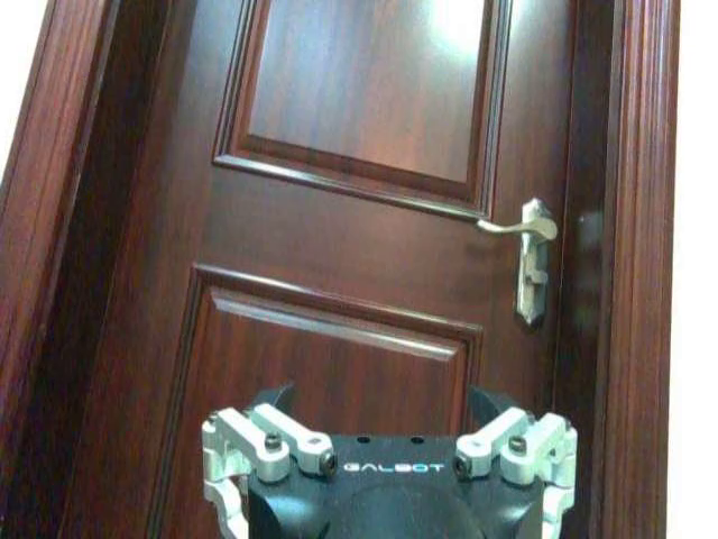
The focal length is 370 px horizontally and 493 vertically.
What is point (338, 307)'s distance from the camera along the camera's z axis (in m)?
0.544

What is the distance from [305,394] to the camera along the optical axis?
20.85 inches

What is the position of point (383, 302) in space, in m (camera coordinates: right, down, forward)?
(0.024, 0.029, 0.547)

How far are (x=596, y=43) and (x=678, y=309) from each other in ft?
1.032

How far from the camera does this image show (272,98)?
1.898 feet

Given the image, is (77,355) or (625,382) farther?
(77,355)

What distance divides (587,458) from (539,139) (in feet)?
1.190

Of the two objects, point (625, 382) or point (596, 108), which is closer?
point (625, 382)

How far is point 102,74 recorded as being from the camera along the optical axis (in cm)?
47.3

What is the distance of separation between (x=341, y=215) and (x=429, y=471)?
45.4 cm

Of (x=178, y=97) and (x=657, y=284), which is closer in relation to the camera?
(x=657, y=284)

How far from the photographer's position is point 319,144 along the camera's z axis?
1.881ft

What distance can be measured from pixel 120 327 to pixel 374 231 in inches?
15.19

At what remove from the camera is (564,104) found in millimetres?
595

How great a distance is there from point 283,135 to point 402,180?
0.195m

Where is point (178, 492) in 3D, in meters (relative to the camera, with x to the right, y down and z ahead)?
(-0.264, 0.226, 0.508)

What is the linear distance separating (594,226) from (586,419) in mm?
196

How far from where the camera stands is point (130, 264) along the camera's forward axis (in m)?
0.535

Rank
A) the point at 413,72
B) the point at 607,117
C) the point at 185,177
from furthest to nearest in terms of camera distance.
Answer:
the point at 413,72 > the point at 185,177 > the point at 607,117

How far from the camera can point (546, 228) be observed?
523 mm

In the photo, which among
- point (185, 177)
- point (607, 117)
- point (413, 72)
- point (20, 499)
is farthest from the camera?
point (413, 72)

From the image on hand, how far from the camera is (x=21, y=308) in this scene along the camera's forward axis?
1.395 feet

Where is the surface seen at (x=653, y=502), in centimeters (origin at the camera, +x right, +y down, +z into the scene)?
(32.6, 19.2, 41.6)
